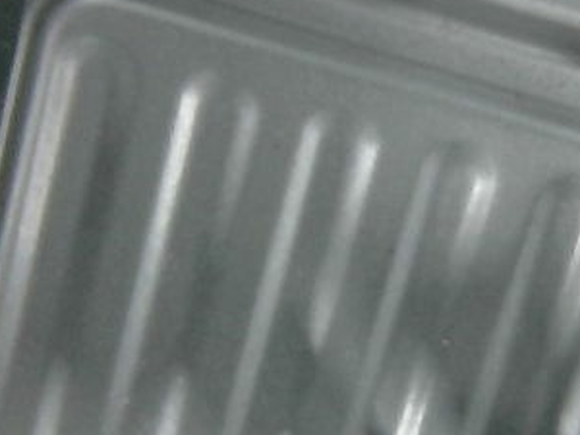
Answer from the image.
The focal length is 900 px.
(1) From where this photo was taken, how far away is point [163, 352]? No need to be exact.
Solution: Roughly 16cm
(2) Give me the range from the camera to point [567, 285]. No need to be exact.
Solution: Roughly 15cm
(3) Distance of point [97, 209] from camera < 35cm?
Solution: Yes
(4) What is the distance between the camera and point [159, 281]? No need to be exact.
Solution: Roughly 16cm
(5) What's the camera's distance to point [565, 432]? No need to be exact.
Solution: Roughly 15cm
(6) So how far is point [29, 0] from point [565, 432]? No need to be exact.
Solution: Roughly 11cm
